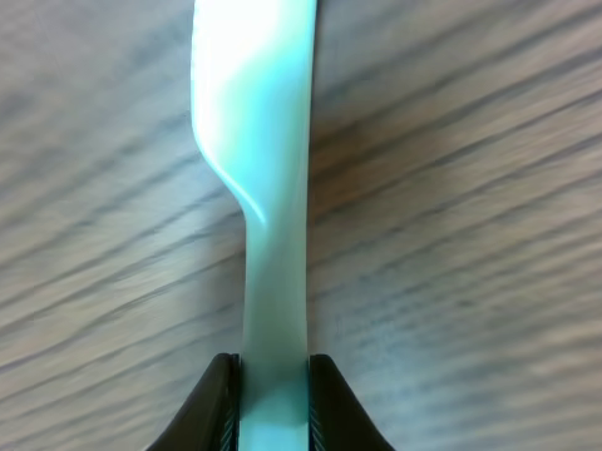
The camera is separated from point (508, 167) by 11.2cm.
Straight-line distance, point (20, 337) to point (99, 241): 4.5cm.
Point (468, 283) has a depth from the camera of 12.0cm.
In this image, the depth of point (171, 57) is roughly 10.3cm.
